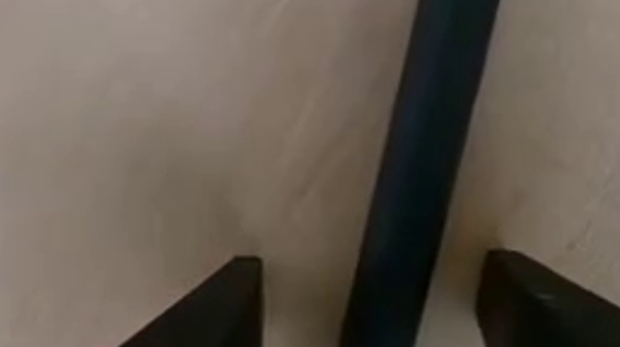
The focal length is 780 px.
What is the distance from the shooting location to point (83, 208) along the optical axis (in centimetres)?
10.5

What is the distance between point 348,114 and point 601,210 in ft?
0.119

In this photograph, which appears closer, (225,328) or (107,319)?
(225,328)

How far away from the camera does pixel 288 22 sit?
100mm

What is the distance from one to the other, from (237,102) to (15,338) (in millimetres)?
46

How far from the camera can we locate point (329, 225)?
0.105m

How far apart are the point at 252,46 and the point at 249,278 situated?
0.097 feet

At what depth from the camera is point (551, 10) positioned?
0.326 feet

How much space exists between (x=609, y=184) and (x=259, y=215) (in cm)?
4.7

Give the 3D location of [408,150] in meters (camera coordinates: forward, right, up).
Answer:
(0.100, 0.012, 0.003)

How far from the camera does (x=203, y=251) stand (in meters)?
0.106

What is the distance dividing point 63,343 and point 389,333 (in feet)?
0.148

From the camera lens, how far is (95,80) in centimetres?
10.1

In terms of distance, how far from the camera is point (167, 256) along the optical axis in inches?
4.17

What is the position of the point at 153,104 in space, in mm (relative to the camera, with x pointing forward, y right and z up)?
(102, -21, 9)

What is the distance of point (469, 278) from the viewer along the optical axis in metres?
0.107

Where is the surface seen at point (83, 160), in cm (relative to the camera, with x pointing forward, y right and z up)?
(10.3, -3.0, 0.2)

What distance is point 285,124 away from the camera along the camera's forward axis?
4.03 inches

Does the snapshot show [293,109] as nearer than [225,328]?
No
